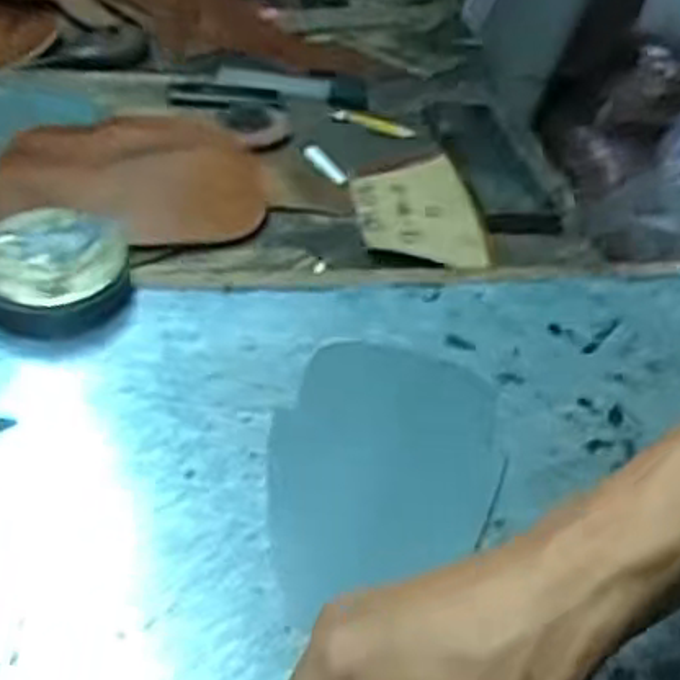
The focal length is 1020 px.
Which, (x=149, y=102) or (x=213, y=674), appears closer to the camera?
(x=213, y=674)

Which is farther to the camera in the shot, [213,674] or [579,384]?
[579,384]

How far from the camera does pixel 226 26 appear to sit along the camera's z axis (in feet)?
2.811

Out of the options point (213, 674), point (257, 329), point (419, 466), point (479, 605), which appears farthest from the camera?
point (257, 329)

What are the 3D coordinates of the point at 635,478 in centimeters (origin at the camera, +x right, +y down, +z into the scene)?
(9.5, 4.5, 33.0)

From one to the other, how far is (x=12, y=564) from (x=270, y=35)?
1.899 feet

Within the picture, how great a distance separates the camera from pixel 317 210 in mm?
645

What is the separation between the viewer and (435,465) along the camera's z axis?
0.467m

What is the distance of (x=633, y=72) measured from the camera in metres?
1.964

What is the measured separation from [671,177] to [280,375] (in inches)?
57.24

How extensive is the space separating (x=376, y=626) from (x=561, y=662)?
5.5cm

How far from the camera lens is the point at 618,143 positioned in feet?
6.504

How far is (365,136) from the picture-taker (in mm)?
711

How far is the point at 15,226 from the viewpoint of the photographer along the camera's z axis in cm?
52.2

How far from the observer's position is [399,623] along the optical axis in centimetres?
30.9

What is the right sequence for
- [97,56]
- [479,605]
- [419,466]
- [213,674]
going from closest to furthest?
[479,605] → [213,674] → [419,466] → [97,56]

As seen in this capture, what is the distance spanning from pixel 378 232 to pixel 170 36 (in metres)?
0.359

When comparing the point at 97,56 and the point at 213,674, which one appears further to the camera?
the point at 97,56

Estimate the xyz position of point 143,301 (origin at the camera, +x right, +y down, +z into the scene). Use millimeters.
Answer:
(-103, -20, 531)

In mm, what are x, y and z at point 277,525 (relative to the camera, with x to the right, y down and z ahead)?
(-27, 79, 434)

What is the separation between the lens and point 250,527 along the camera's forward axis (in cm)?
43.3

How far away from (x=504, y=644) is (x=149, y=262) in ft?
1.158

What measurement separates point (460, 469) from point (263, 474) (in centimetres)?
8.9
